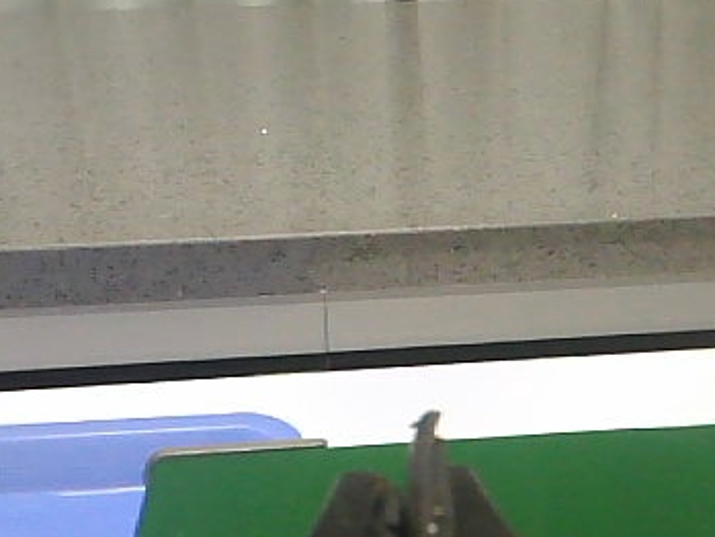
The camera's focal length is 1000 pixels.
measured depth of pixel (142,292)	60.5 centimeters.
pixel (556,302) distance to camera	61.6 centimeters.
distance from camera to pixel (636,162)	67.4 centimeters.
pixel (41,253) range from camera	59.0 centimeters.
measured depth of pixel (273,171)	68.8 centimeters.
